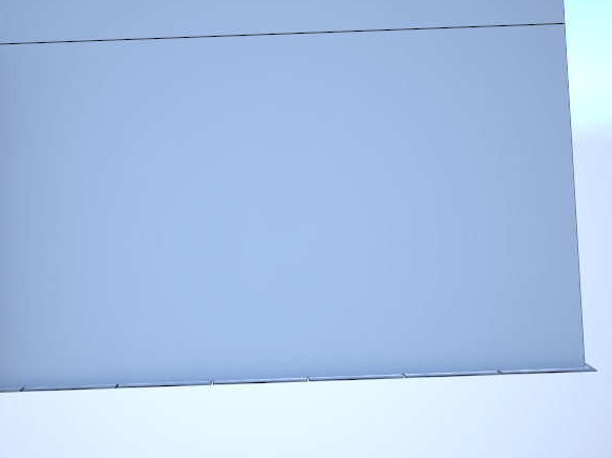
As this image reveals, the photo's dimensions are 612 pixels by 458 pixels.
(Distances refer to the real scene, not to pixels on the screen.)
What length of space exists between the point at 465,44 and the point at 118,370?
3075mm

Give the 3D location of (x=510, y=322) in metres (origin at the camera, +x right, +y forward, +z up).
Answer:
(1.31, 6.17, -0.59)

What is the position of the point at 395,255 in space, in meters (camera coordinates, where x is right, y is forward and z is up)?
(0.58, 6.10, -0.17)

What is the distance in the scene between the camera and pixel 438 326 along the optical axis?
6149 mm

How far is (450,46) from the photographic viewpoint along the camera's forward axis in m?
6.03

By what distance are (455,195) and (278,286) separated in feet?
4.23

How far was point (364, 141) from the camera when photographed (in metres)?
6.04

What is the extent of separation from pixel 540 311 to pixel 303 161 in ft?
5.89

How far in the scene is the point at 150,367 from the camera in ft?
20.0

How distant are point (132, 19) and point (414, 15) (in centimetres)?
185

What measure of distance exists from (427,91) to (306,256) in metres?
1.33

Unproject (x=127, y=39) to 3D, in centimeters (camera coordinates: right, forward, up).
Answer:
(-116, 593, 123)

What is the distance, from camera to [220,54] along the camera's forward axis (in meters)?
5.96

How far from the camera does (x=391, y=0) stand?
19.6ft

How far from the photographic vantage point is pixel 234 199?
19.8 feet

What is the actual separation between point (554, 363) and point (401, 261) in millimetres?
1165

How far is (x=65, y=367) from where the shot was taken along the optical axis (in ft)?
19.9

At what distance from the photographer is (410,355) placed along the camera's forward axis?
20.2 ft
